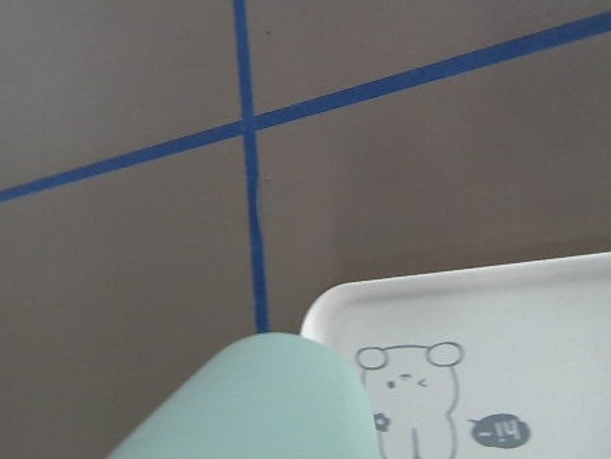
Query: Is the spot at (174, 269) less than 90 cm out from the lens?
a: Yes b: No
Result: a: Yes
Query: what depth is the spot at (502, 304) at
a: 31.5 cm b: 115.7 cm c: 60.3 cm
Result: a: 31.5 cm
Query: Figure out whether the spot at (325, 361) or the spot at (448, 398) is nearer the camera.
a: the spot at (448, 398) b: the spot at (325, 361)
Result: b: the spot at (325, 361)
Query: In terms of distance from the camera, by what margin does the spot at (223, 196) exceed the spot at (510, 432)?
a: 5.2 cm b: 10.0 cm
Result: b: 10.0 cm
Query: Depth reading at the spot at (487, 393)?
a: 45.8 cm b: 31.7 cm c: 21.9 cm
Result: b: 31.7 cm
Query: Measure the straight-line distance from the spot at (325, 361) to the spot at (223, 196).
a: 12.4 cm b: 2.9 cm c: 6.0 cm d: 25.6 cm
Result: d: 25.6 cm
Query: Give the 3D distance separating the spot at (502, 304) and the spot at (487, 393).
a: 2.1 cm b: 4.5 cm c: 0.9 cm
Result: b: 4.5 cm
